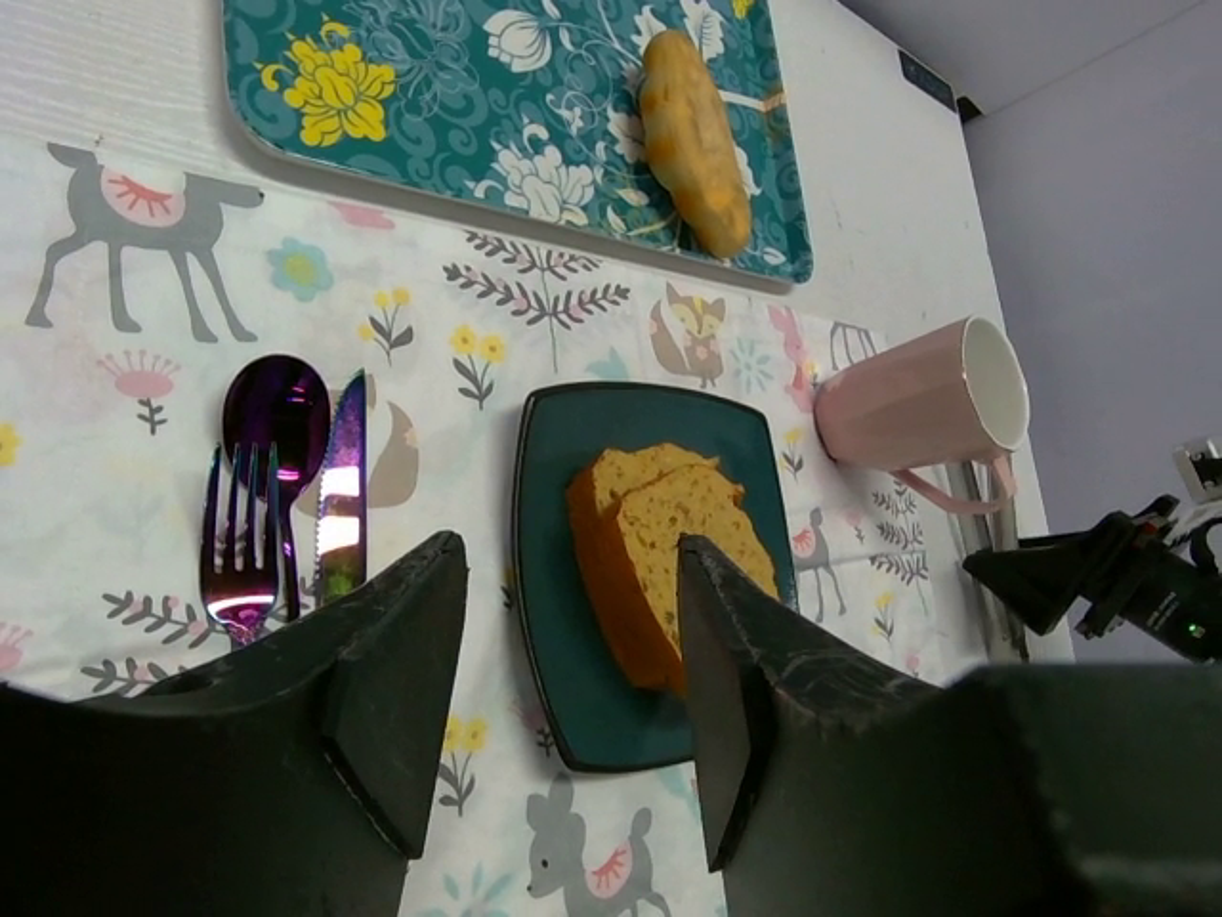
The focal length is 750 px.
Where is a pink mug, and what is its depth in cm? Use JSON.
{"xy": [940, 400], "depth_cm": 42.8}
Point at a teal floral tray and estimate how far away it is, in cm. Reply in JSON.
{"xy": [472, 100], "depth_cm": 37.7}
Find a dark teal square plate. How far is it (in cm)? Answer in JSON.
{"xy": [613, 726], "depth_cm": 33.4}
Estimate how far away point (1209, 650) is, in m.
0.480
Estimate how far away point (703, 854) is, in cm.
37.6
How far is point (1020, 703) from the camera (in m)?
0.035
